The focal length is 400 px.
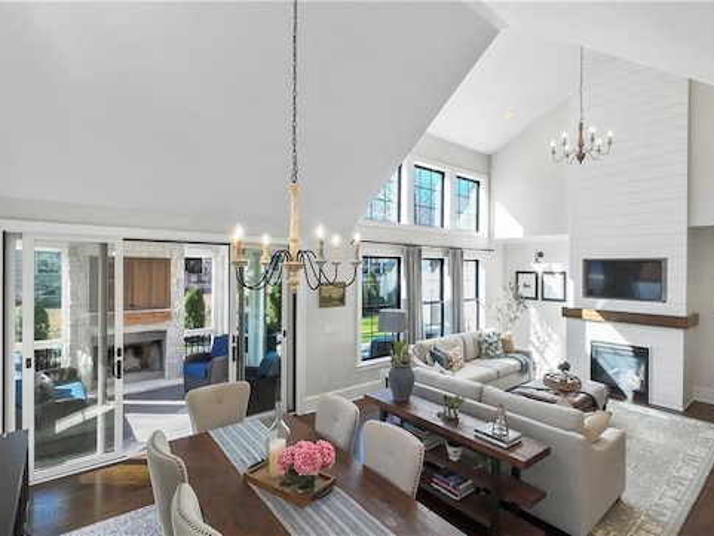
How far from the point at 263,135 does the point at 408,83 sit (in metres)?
1.46

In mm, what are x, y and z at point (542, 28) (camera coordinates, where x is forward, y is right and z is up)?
(2807, 1346, 1727)

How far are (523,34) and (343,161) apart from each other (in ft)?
9.43

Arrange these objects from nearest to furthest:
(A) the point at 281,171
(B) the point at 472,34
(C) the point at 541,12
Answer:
1. (C) the point at 541,12
2. (B) the point at 472,34
3. (A) the point at 281,171

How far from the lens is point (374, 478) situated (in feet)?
6.88

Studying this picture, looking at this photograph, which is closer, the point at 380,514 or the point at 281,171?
the point at 380,514

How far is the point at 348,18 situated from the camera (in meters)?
3.05

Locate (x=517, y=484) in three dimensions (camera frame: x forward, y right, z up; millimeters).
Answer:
(2747, 1135, -1526)

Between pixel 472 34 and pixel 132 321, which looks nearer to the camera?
pixel 472 34

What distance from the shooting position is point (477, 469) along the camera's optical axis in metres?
2.95

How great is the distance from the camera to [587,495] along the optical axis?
8.84 ft

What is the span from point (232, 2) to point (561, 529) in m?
4.30

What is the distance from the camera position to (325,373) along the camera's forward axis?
5.50 metres

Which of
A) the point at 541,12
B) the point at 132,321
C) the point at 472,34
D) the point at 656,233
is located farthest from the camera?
the point at 132,321

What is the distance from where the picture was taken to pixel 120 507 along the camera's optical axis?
10.7ft

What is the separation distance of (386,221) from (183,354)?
14.0 feet

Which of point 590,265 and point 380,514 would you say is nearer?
point 380,514

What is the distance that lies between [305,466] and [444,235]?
224 inches

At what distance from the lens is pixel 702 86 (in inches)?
199

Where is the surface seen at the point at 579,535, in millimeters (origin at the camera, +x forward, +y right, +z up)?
(2690, 1555, -1859)

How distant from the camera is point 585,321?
6.18 metres

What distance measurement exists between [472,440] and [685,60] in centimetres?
288

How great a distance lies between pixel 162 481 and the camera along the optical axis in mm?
1988
